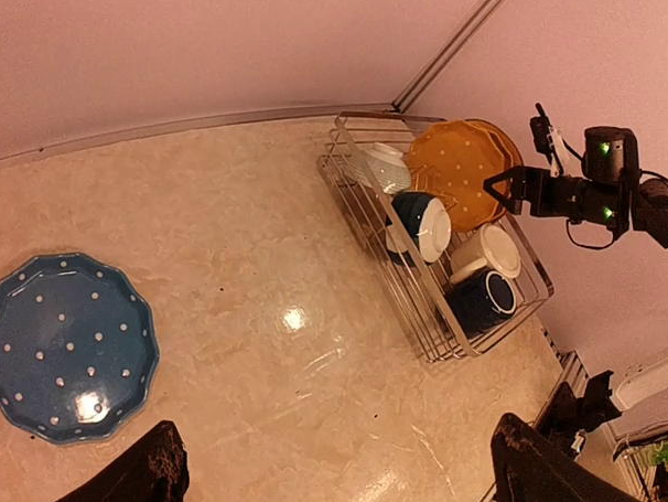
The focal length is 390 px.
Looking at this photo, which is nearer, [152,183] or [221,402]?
[221,402]

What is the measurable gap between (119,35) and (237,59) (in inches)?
7.57

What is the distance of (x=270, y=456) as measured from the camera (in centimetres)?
37.9

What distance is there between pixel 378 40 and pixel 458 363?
589 millimetres

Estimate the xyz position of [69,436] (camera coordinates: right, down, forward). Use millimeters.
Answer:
(-250, 176, 281)

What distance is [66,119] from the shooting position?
41.9 cm

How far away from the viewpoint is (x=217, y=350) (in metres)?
0.411

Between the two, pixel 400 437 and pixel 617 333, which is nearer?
pixel 400 437

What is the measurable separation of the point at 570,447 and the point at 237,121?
87.5cm

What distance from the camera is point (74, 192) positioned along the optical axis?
0.405 meters

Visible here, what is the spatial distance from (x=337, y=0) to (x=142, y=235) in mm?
441

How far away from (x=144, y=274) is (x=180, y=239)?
0.213 ft

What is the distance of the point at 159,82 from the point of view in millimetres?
472

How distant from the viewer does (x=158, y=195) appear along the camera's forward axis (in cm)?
46.6

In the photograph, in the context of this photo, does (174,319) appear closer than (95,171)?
Yes

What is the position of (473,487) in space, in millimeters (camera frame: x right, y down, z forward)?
(205, 346, 474)

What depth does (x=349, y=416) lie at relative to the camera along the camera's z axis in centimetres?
44.8

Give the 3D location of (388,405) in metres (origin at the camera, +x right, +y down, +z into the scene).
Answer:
(0.072, 0.202, 0.481)

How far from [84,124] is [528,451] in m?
0.586

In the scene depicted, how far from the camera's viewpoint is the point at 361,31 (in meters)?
0.608

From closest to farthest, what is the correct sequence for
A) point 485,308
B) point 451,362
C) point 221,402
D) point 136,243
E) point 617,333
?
point 221,402, point 136,243, point 485,308, point 451,362, point 617,333

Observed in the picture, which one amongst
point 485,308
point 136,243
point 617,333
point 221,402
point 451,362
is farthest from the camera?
point 617,333

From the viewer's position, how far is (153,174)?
477 mm
